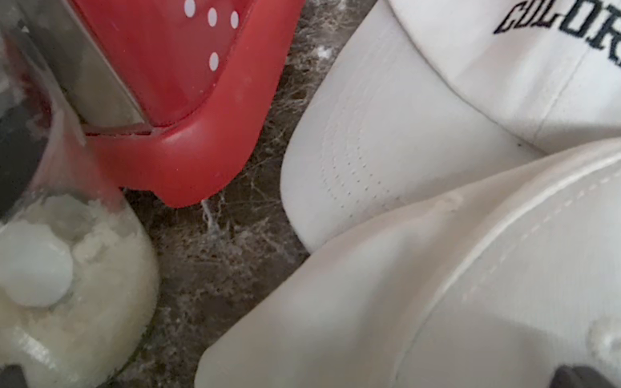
The surface at [274, 132] is at a depth of 22.9cm.
Of the surface at [577, 277] and the surface at [402, 81], the one with the larger depth is the surface at [402, 81].
The surface at [402, 81] and the surface at [571, 231] are 11.2cm apart.
